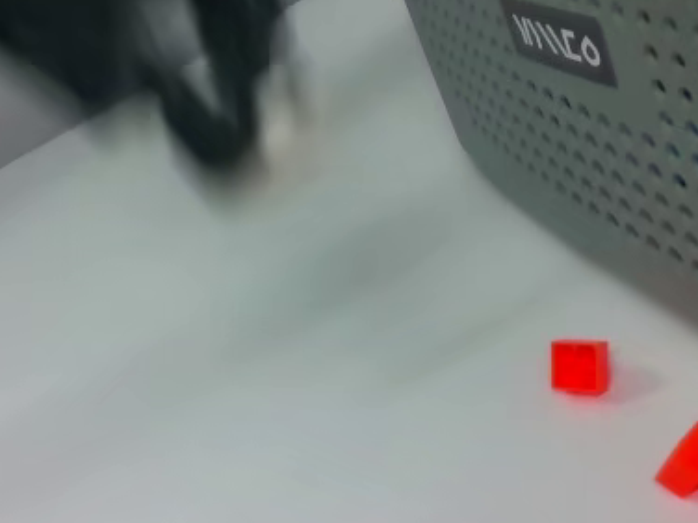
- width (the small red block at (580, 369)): 0.018 metres
